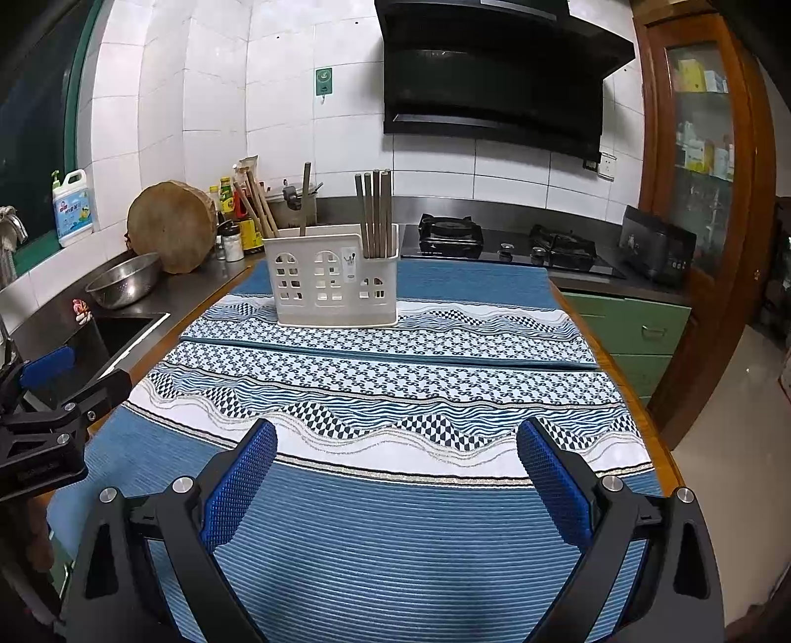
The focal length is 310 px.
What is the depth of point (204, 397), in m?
0.327
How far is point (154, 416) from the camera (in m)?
0.290
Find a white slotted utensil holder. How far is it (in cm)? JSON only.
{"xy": [325, 284], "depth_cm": 42.2}
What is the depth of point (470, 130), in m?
0.935
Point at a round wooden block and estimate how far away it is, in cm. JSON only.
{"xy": [171, 219], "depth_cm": 68.6}
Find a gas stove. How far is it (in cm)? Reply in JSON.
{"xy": [438, 237], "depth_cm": 94.2}
